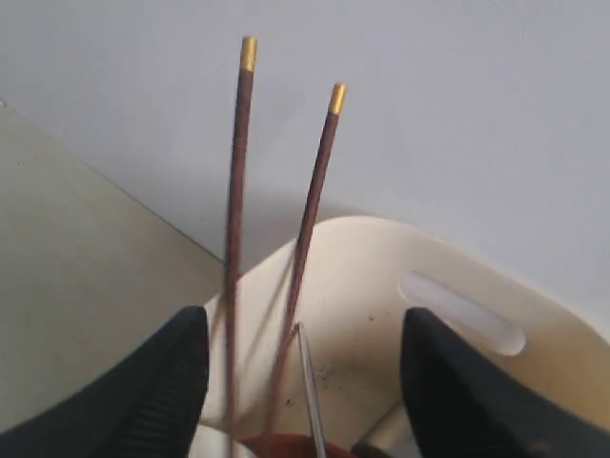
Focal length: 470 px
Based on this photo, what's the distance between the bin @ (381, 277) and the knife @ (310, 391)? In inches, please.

3.9

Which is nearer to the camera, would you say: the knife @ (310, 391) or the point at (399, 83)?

point at (399, 83)

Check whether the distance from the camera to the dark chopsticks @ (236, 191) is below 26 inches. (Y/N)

Y

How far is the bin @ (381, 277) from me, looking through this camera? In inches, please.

11.9

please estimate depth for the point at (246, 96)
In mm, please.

323

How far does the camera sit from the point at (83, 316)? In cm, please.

37.4

